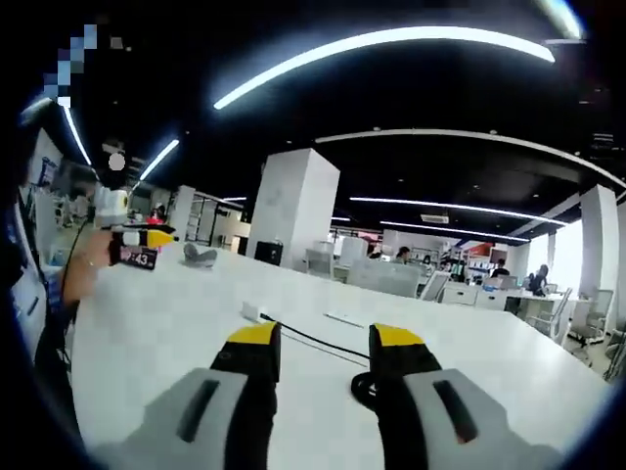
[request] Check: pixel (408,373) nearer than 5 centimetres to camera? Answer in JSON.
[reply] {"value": false}
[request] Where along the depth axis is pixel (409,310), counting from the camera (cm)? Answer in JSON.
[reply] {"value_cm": 70.8}
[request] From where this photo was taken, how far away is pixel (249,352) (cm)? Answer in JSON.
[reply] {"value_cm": 7.7}
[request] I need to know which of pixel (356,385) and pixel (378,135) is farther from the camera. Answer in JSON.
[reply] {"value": "pixel (378,135)"}
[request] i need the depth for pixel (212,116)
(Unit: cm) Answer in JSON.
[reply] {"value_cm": 263.1}
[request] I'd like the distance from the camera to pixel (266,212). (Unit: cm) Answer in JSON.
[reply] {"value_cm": 352.0}
